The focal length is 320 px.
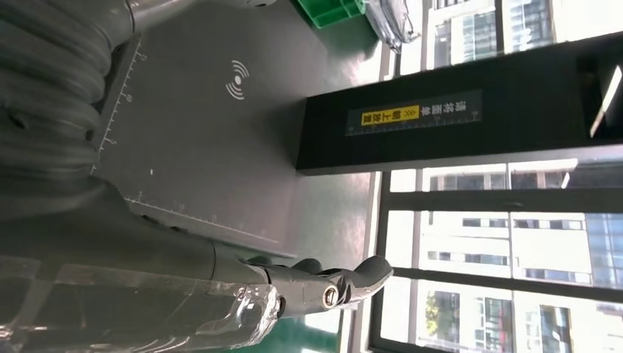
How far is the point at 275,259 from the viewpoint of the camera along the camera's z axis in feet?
1.711
